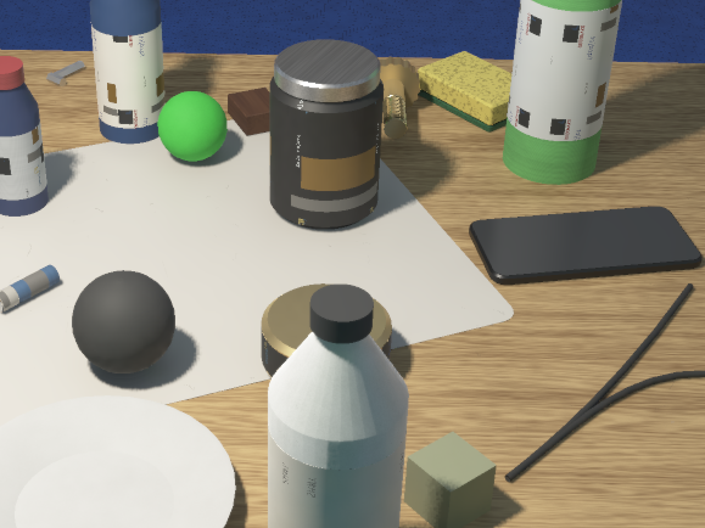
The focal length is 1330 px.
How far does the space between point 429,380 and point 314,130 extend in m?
0.207

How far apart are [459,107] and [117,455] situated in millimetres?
502

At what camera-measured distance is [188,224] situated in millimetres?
1012

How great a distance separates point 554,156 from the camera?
1.065 meters

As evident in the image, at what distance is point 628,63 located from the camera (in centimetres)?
126.4

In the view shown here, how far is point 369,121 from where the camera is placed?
96.9cm

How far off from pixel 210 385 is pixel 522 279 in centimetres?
24.6

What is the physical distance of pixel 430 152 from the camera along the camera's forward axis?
43.90 inches

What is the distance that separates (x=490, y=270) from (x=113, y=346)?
289 millimetres

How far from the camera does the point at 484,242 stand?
3.255 ft

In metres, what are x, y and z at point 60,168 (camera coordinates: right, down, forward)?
(-0.238, -0.078, 1.073)

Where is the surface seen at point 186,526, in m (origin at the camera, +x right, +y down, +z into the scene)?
(-0.093, 0.147, 0.742)

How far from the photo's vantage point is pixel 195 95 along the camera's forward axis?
1064 millimetres

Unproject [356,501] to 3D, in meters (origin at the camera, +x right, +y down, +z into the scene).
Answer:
(0.002, 0.117, 0.657)

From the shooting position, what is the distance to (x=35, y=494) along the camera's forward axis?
76.6cm

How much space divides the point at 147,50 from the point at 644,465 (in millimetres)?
517

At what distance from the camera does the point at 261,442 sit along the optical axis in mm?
817

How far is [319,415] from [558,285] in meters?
0.375
